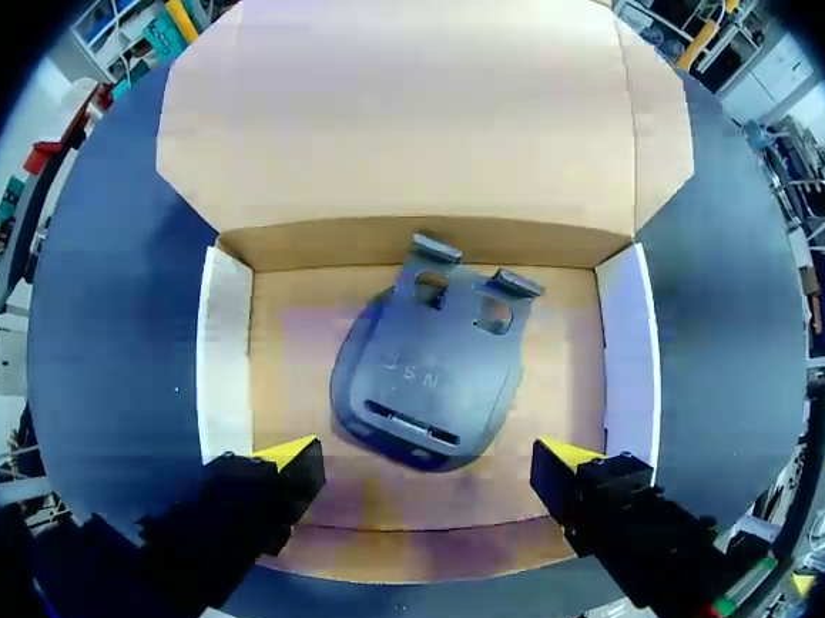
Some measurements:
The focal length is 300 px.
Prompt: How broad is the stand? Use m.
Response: 0.073

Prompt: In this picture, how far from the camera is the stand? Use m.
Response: 0.114

